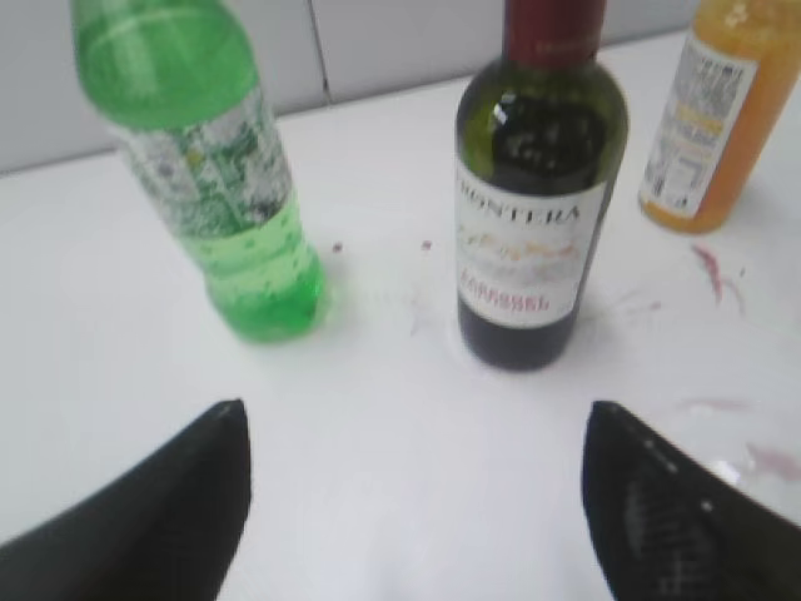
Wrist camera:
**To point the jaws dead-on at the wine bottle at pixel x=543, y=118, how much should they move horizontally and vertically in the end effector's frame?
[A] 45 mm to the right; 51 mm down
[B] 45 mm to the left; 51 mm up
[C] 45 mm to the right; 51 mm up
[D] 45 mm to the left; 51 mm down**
C

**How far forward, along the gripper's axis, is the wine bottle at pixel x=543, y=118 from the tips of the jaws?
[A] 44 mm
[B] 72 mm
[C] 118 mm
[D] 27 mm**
C

